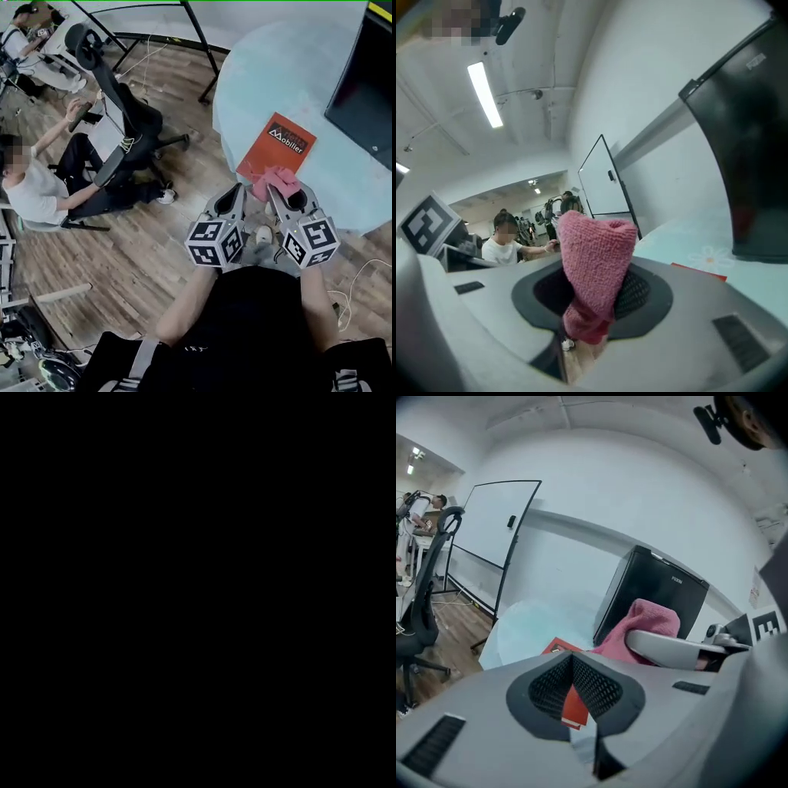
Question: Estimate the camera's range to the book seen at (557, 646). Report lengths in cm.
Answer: 34.7 centimeters

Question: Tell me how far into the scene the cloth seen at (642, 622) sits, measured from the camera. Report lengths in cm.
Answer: 12.3 centimeters

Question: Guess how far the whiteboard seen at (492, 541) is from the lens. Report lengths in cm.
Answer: 78.8 centimeters

